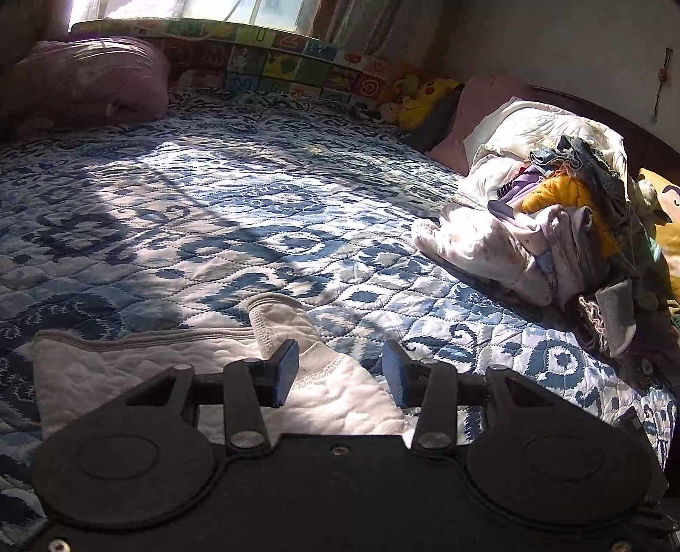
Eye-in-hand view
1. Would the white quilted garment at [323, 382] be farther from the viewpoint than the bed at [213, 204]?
No.
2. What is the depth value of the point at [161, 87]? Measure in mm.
811 mm from the camera.
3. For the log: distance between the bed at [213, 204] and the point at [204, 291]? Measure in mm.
Around 211 mm.
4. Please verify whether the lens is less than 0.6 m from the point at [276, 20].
No.
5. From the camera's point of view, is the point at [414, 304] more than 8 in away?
Yes.
